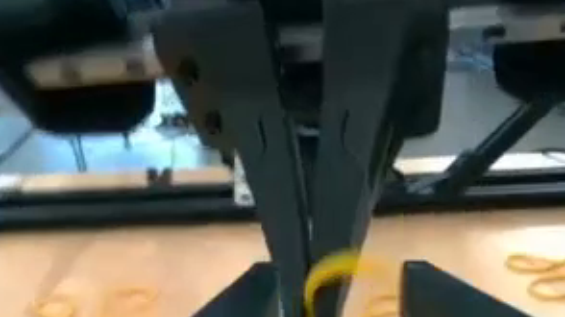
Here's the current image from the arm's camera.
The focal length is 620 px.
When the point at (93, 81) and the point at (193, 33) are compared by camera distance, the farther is the point at (93, 81).
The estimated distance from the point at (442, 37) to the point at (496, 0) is 2.5 centimetres.
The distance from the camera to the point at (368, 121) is 14.4 centimetres.
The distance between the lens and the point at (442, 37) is 15.2 centimetres.
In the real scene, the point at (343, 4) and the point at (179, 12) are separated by 3.9 centimetres, point to point.
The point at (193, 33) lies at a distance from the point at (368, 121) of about 4.7 centimetres.
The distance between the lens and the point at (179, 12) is 15.2 centimetres.
